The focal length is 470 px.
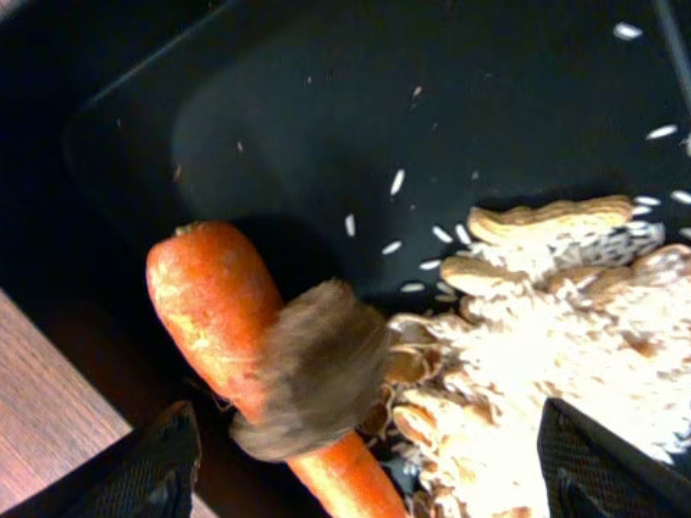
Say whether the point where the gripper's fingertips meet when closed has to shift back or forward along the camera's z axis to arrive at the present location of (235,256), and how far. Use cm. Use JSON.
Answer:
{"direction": "forward", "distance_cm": 3.5}

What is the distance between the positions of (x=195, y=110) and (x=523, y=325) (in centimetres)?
11.8

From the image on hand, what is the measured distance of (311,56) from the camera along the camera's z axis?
132mm

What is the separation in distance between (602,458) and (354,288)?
0.095 meters

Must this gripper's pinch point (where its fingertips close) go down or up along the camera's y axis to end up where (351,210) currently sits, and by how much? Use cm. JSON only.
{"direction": "up", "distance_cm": 4.9}

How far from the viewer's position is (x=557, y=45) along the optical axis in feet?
0.418

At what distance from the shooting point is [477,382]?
151mm

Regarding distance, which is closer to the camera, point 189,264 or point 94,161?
point 189,264

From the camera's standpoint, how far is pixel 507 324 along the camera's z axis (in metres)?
0.143

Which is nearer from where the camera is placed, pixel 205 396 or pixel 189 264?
pixel 189 264

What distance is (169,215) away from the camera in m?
0.150

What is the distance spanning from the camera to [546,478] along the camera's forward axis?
9.2cm

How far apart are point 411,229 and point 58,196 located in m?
0.107

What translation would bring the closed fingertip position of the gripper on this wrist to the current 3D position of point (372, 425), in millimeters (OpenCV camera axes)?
(5, 25, 69)

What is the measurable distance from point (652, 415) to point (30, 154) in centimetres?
21.5

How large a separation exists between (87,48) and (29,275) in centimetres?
6.0

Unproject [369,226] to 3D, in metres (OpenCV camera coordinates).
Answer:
(0.008, -0.010, 0.147)

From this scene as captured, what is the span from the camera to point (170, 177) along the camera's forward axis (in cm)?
14.6

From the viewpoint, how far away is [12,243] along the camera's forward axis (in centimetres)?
12.3

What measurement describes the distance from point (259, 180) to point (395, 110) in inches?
1.80

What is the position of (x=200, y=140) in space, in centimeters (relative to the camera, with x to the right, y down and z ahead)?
(-4.3, -3.5, 14.2)

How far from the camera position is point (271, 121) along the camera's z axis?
0.139 metres

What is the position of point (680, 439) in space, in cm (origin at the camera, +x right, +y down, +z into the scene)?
(12.5, 6.7, 16.5)

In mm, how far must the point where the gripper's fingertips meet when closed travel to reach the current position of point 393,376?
62

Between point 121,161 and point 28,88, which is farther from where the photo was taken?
point 121,161
